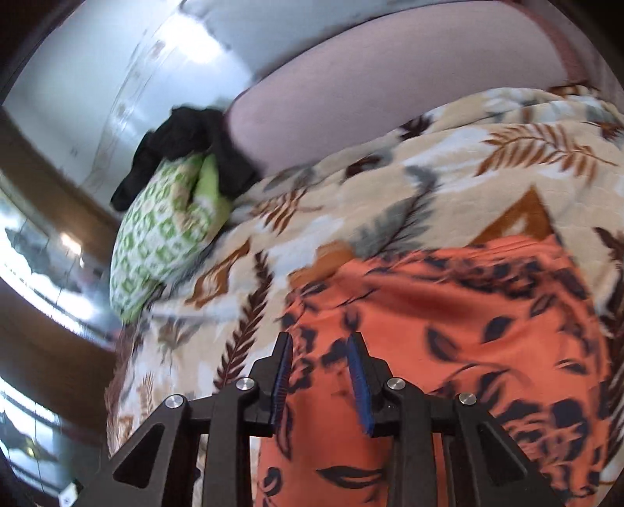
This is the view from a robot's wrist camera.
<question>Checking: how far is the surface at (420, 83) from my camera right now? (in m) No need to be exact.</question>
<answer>0.23 meters</answer>
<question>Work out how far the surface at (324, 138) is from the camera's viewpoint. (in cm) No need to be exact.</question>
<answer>33 centimeters</answer>
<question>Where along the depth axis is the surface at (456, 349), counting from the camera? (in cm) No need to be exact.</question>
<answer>11 centimeters</answer>
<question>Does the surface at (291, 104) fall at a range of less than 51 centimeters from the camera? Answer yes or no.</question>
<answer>yes</answer>
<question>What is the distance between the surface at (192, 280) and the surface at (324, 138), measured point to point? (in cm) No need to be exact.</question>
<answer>36 centimeters</answer>
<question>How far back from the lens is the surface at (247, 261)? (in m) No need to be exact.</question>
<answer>0.33 meters</answer>
